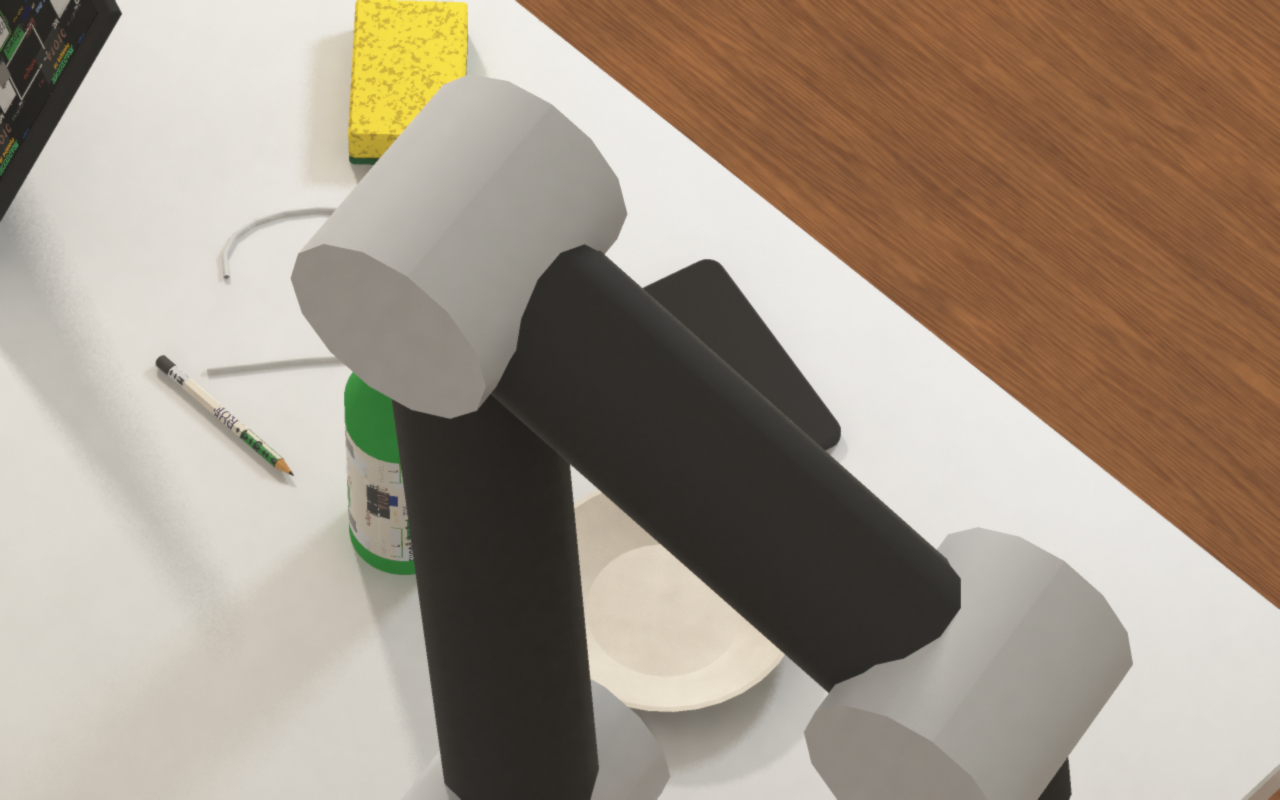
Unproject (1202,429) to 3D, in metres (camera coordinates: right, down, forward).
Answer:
(0.400, 0.021, 3.911)

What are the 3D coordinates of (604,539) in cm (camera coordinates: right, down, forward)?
(-2.0, 7.9, 310.1)

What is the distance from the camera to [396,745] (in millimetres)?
3034

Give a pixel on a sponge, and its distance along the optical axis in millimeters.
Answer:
(400, 67), 3262 millimeters

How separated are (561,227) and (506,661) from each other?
306 mm

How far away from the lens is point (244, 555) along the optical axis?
3102 millimetres

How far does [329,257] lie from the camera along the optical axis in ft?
8.000

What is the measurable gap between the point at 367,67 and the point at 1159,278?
90.8cm

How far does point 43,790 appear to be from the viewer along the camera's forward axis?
3.013 m

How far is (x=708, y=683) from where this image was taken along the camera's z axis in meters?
3.047

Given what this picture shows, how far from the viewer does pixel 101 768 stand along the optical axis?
3022mm

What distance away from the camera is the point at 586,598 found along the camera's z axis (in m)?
3.085

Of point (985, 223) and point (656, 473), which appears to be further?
point (985, 223)

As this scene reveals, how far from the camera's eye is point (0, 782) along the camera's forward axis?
3.015 m

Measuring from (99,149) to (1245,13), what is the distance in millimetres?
1170

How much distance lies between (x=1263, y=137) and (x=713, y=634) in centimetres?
111.9

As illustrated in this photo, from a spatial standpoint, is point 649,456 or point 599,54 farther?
point 599,54

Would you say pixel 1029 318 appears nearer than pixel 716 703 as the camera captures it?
No
